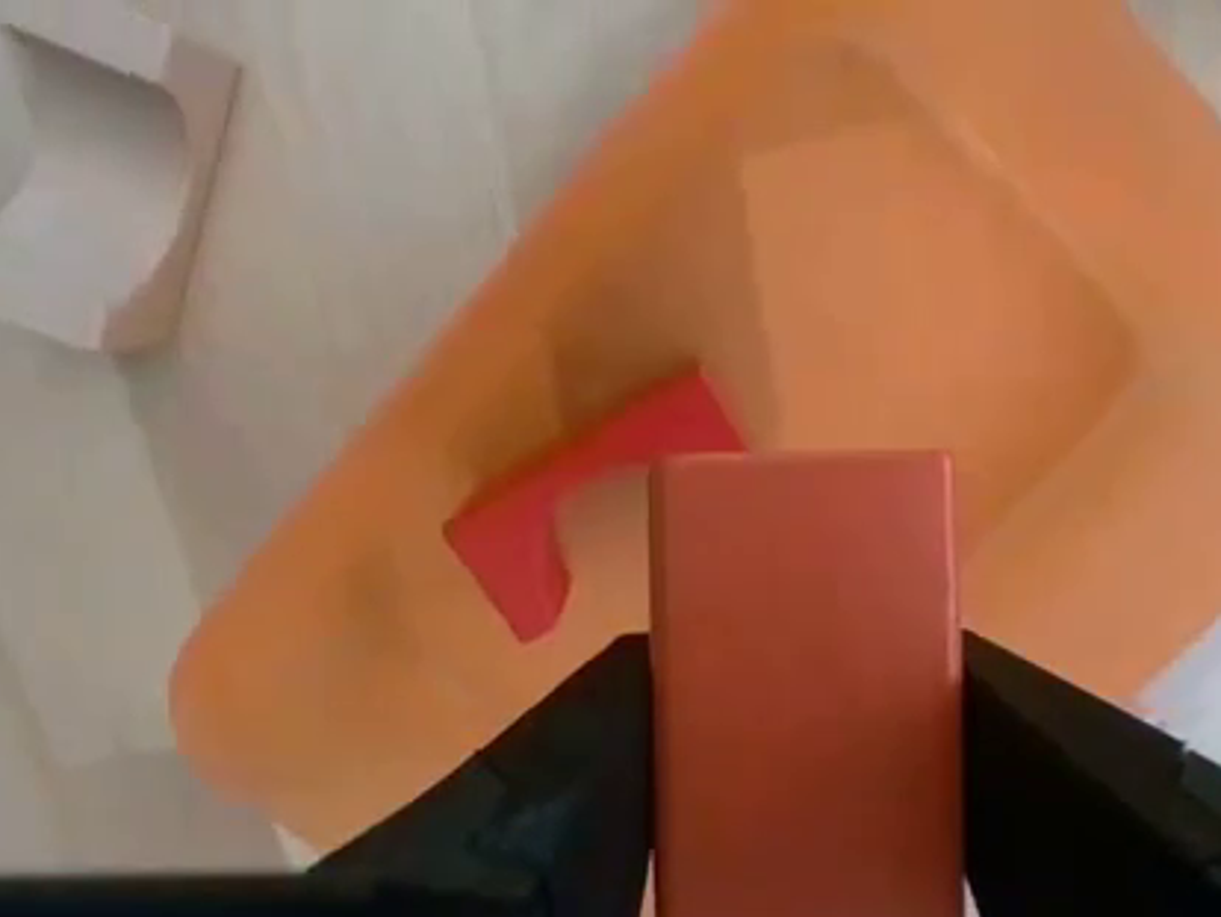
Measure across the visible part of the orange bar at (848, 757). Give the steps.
Actual size ≈ 2.9 cm
Edge pixels: (655, 761), (955, 756)
Size in the image = √((955 − 655)² + (761 − 756)²) = 300 px
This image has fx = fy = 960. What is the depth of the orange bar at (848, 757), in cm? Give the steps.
Distance = focal length × actual size / size in the image = 960 × 2.9 / 300 = 9.3 cm
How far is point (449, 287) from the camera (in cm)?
20.7
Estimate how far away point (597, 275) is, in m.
0.207
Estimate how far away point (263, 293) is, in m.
0.206
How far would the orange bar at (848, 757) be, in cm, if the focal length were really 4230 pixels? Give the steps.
Distance = focal length × actual size / size in the image = 4230 × 2.9 / 300 = 40.9 cm
